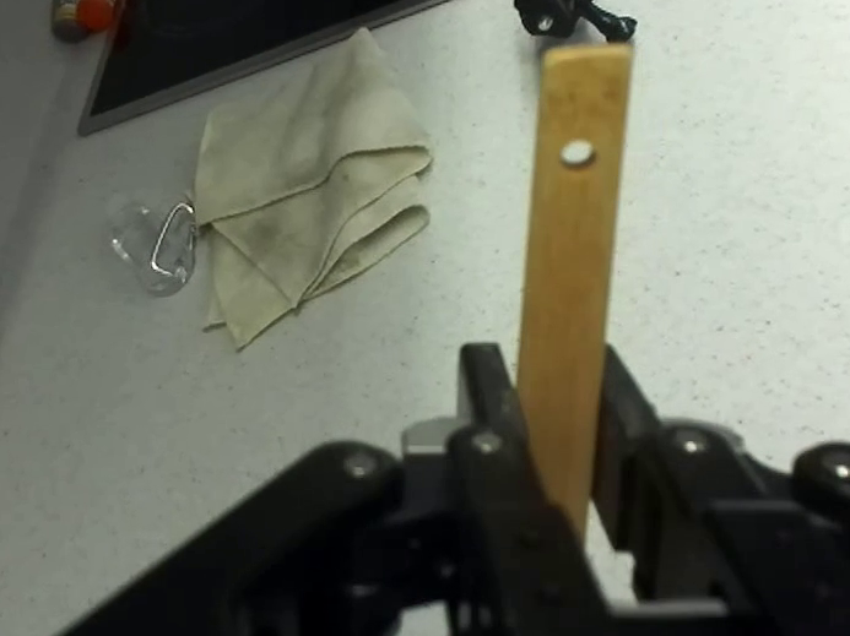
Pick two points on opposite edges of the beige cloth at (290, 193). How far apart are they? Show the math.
Actual span ≈ 14.6 cm
Edges: (206, 240), (418, 124)
Span in pixels = sqrt((418 - 206)^2 + (240 - 124)^2) = 242 px
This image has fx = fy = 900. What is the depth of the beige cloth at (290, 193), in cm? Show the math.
Depth = focal length * actual span / span in pixels = 900 * 14.6 / 242 = 54.3 cm
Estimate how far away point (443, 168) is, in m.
0.491
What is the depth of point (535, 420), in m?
0.142
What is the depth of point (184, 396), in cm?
48.9
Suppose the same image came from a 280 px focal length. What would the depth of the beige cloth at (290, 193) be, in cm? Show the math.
Depth = focal length * actual span / span in pixels = 280 * 14.6 / 242 = 16.9 cm
